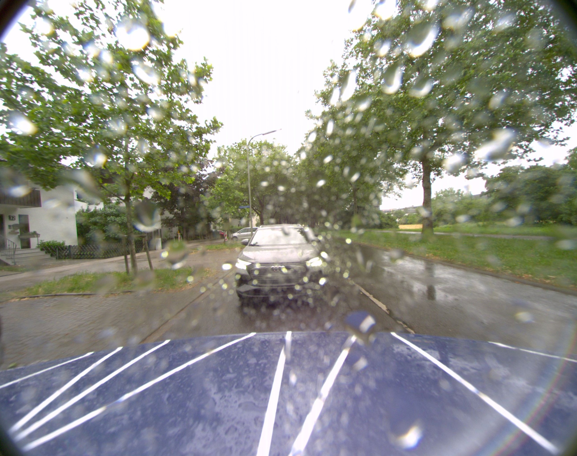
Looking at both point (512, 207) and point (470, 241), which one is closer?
point (470, 241)

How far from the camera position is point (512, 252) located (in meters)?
7.52

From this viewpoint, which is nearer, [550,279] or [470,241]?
[550,279]

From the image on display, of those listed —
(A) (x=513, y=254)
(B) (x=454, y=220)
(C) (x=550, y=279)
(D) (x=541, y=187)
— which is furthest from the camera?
(B) (x=454, y=220)

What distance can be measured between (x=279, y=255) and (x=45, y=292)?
21.7ft

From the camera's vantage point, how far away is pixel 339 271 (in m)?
7.16

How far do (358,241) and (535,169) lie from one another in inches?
912

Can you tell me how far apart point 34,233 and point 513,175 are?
42.8 m

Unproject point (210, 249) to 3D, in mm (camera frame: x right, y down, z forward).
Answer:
(-6012, 1468, 15414)

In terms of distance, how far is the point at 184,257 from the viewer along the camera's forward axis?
42.4 feet

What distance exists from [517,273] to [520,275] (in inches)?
3.8

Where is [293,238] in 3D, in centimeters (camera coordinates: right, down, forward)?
(10, 24, 579)

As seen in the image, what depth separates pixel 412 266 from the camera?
30.4ft

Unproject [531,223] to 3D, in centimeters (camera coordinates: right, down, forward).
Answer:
(2457, -67, 2059)

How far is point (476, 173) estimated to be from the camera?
865 cm

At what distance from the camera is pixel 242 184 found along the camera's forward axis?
3085 cm

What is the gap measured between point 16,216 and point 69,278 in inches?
376

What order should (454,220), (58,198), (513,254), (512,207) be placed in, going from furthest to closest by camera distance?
(454,220) > (512,207) > (58,198) > (513,254)

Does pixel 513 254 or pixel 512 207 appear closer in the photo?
pixel 513 254

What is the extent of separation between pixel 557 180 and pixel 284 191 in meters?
27.9

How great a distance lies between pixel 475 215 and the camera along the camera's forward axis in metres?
43.0

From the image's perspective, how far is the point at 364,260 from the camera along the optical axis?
9.05m

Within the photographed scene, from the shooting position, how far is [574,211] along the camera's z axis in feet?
60.6
